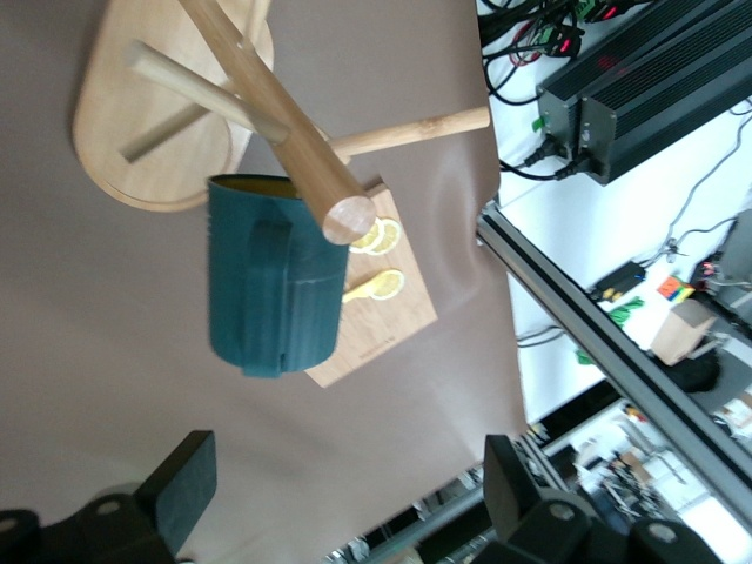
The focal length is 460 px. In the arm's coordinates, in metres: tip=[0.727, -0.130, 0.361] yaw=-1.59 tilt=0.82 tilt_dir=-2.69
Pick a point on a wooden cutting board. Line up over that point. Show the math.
Wooden cutting board: pixel (121, 105)
Going straight down, the gripper lands at: (281, 312)
Gap right in the image ≈ -0.046 m
Gap up in the image ≈ 0.003 m
Image right, in the arm's axes = (cos(yaw), sin(yaw)) = (cos(-1.59), sin(-1.59)) = (-0.019, -1.000)
Image up, in the arm's axes = (-sin(yaw), cos(yaw)) = (1.000, -0.019)
Move = gap right · image right + gap up · image up = -0.046 · (-0.019, -1.000) + 0.003 · (1.000, -0.019) = (0.004, 0.046) m
Target = tip + move = (0.727, -0.130) + (0.004, 0.046) = (0.731, -0.084) m
Length of the move = √(0.004² + 0.046²) = 0.046 m
Lined up before moving (within 0.02 m)? 0.046 ≥ 0.02, so no
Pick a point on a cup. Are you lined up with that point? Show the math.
Cup: pixel (275, 270)
Going straight down, the gripper lands at: (281, 312)
Gap right in the image ≈ 0.003 m
Gap up in the image ≈ 0.023 m
Image right, in the arm's axes = (cos(yaw), sin(yaw)) = (cos(-1.59), sin(-1.59)) = (-0.019, -1.000)
Image up, in the arm's axes = (-sin(yaw), cos(yaw)) = (1.000, -0.019)
Move = gap right · image right + gap up · image up = 0.003 · (-0.019, -1.000) + 0.023 · (1.000, -0.019) = (0.023, -0.003) m
Target = tip + move = (0.727, -0.130) + (0.023, -0.003) = (0.750, -0.133) m
Length of the move = √(0.023² + (-0.003)²) = 0.023 m
Lined up (within 0.02 m)? 0.023 ≥ 0.02, so no
